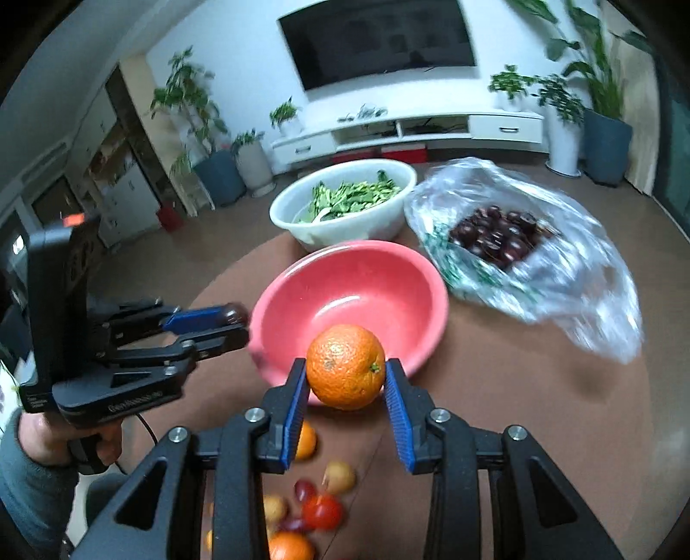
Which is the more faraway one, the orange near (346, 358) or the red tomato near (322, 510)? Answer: The red tomato.
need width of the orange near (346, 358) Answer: 3.4 cm.
